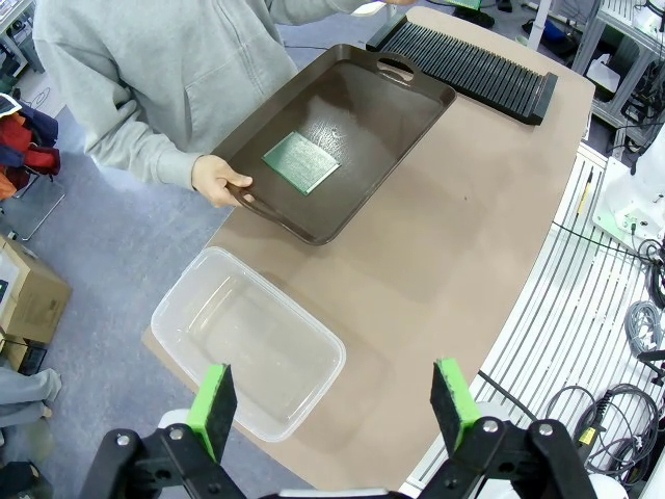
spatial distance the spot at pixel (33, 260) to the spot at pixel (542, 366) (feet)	7.9
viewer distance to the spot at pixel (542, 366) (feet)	2.4
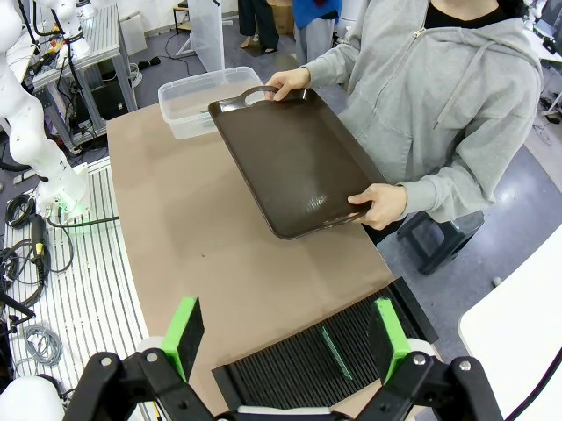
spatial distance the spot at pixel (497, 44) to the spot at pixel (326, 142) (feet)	1.5
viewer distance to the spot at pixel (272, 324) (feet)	2.2
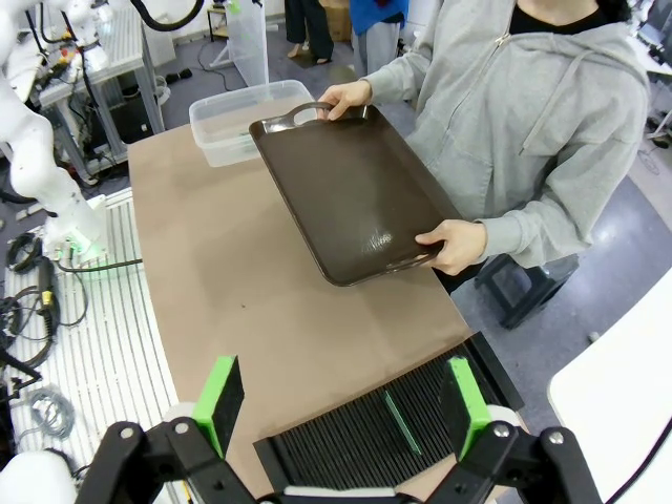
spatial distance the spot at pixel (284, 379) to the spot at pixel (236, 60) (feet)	8.2
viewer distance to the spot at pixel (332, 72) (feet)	8.4
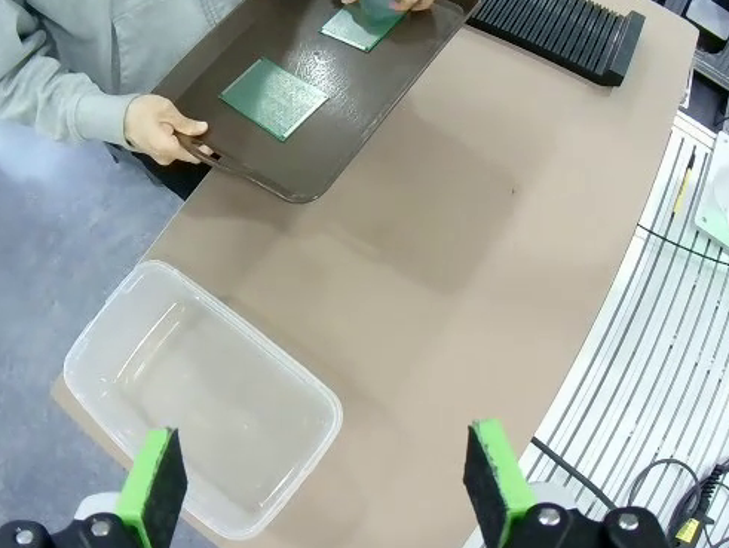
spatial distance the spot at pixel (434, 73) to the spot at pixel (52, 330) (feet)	5.0
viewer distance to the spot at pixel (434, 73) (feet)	2.7
